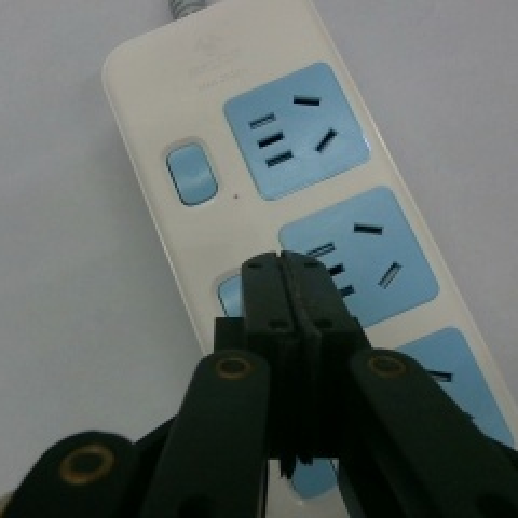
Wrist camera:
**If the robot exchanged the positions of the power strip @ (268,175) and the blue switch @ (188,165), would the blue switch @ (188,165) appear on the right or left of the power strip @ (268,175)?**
right

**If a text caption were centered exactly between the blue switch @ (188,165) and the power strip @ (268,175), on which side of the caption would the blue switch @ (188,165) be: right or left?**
left

